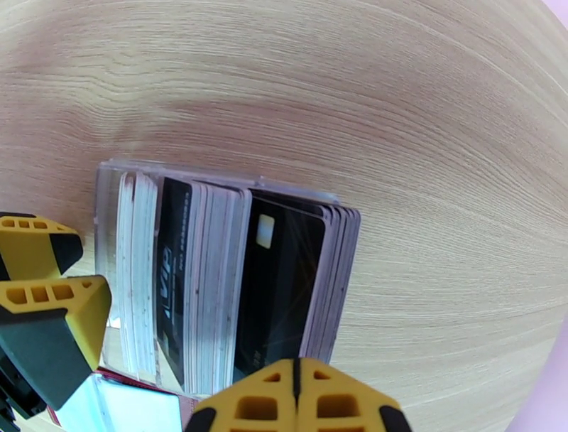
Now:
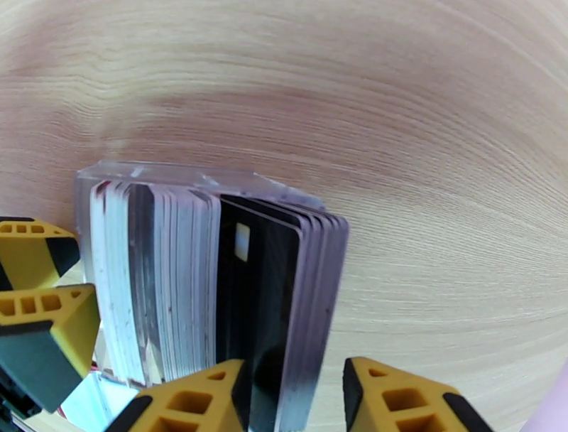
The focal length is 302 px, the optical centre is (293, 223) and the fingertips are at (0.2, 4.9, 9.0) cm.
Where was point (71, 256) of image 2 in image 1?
[73, 253]
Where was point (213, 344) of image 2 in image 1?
[234, 325]
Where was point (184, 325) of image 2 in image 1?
[209, 306]
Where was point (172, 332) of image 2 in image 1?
[197, 314]
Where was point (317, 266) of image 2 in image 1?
[336, 249]
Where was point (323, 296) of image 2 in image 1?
[340, 276]
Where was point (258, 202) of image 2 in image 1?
[282, 195]
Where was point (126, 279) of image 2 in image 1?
[149, 266]
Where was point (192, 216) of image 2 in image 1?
[226, 204]
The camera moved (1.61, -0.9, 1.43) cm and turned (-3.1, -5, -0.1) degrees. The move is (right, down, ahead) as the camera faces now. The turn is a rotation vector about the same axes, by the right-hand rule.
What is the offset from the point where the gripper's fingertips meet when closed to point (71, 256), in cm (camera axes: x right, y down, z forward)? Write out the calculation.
Match in image 1: (73, 253)
Lens distortion: too large to triangulate
Depth by eye ≈ 13.7 cm
Right of the camera ≈ -13.1 cm
Down from the camera ≈ 1.9 cm
Offset = (right, down, depth) - fingertips = (-13.1, 1.9, 13.7) - (0.2, 4.9, 9.0) = (-13.3, -3.0, 4.7) cm
Between the fingers? no
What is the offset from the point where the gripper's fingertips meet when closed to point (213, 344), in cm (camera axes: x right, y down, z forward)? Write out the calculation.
Match in image 1: (234, 325)
Lens distortion: too large to triangulate
Depth by eye ≈ 9.4 cm
Right of the camera ≈ -2.7 cm
Down from the camera ≈ 4.1 cm
Offset = (right, down, depth) - fingertips = (-2.7, 4.1, 9.4) - (0.2, 4.9, 9.0) = (-2.9, -0.8, 0.4) cm
Between the fingers? maybe
